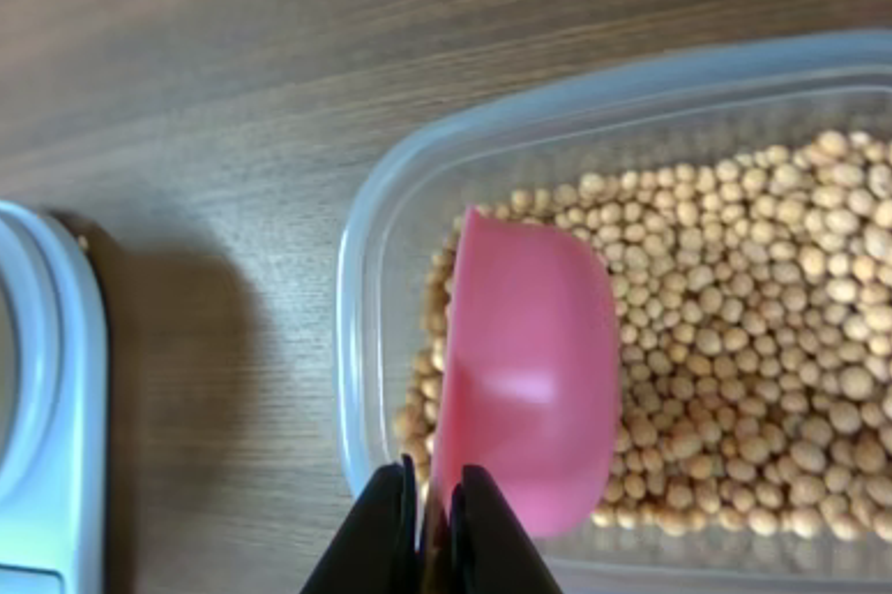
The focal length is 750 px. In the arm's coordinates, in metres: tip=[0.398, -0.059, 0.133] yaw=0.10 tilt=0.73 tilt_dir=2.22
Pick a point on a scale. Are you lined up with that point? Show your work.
Scale: at (5, 583)
Going straight down, the gripper lands at: (614, 431)
Error right in the image: about -0.262 m
Error up in the image: about -0.078 m
Image right, in the arm's axes = (cos(yaw), sin(yaw)) = (cos(0.10), sin(0.10)) = (0.995, 0.100)
Image up, in the arm's axes = (-sin(yaw), cos(yaw)) = (-0.100, 0.995)
Move = error right * image right + error up * image up = -0.262 * (0.995, 0.100) + (-0.078) * (-0.100, 0.995) = (-0.253, -0.104) m
Target = tip + move = (0.398, -0.059) + (-0.253, -0.104) = (0.145, -0.163) m
Length of the move = sqrt((-0.253)^2 + (-0.104)^2) = 0.274 m
Lined up (within 0.02 m)? 0.274 >= 0.02, so no
